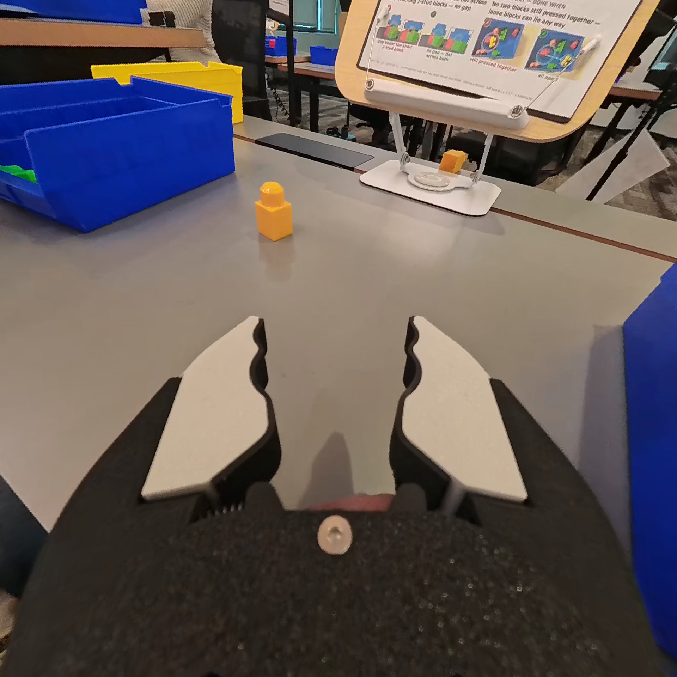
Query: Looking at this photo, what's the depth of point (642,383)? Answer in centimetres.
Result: 21
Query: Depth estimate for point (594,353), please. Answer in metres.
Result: 0.26
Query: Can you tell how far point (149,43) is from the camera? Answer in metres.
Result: 0.63
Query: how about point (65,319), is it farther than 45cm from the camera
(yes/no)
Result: no
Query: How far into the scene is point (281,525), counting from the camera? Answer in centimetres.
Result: 5
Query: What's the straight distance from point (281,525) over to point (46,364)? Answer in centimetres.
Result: 26
